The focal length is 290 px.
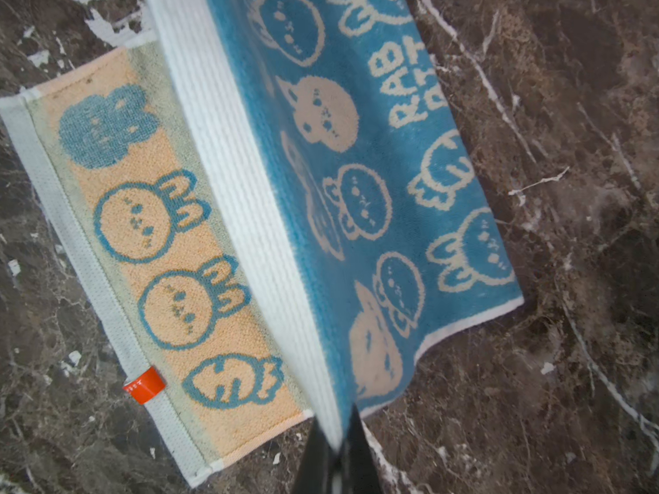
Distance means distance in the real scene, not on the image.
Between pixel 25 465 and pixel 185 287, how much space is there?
0.461 feet

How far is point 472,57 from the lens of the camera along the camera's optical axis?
0.221 meters

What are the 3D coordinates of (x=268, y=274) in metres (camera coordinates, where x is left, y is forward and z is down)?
(0.015, 0.073, 0.007)

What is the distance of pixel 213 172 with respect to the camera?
7.2cm

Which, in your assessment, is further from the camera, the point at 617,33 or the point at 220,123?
the point at 617,33

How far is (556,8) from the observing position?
0.229 m

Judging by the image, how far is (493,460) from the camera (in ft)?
0.704

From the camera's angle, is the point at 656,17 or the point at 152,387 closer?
the point at 152,387

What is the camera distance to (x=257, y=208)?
72 mm

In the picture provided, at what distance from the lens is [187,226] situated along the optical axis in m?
0.196

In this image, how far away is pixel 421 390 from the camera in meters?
0.210

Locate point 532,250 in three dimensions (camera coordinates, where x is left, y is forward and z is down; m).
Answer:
(-0.156, 0.222, 0.002)

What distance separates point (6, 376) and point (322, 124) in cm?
24.7

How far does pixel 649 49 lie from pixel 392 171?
0.242 metres

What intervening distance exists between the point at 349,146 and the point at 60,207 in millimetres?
188

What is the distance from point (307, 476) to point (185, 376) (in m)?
0.162

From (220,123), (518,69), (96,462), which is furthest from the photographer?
(518,69)

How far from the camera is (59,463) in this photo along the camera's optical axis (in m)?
0.186

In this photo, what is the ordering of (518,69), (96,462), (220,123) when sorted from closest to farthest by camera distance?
(220,123) < (96,462) < (518,69)

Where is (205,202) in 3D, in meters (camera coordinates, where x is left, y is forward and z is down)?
(0.083, 0.198, -0.028)

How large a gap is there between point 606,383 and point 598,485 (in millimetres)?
75

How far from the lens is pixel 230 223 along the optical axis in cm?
7.3

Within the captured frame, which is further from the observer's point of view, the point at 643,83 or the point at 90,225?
the point at 643,83
